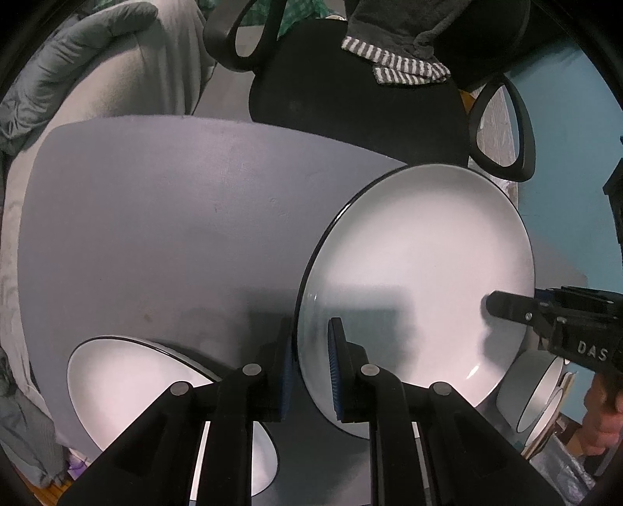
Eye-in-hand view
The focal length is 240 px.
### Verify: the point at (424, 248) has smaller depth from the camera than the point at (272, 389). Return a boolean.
false

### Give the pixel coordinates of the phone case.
not in frame

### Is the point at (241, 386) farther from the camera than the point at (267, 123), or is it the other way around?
point at (267, 123)

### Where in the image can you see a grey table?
(156, 233)

